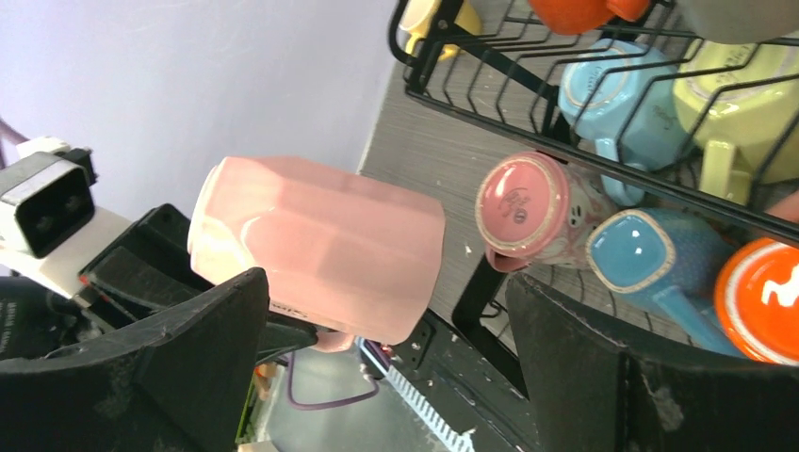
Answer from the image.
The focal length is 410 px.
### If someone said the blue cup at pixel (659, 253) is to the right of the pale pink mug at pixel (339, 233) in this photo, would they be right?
yes

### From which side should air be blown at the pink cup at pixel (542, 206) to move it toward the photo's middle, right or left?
right

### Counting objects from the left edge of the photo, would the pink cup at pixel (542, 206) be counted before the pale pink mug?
no

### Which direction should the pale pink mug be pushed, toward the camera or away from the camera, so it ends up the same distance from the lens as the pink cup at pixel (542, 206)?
away from the camera

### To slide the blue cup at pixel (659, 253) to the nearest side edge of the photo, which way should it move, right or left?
right

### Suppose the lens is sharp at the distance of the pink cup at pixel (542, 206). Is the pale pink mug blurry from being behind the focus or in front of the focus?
in front of the focus

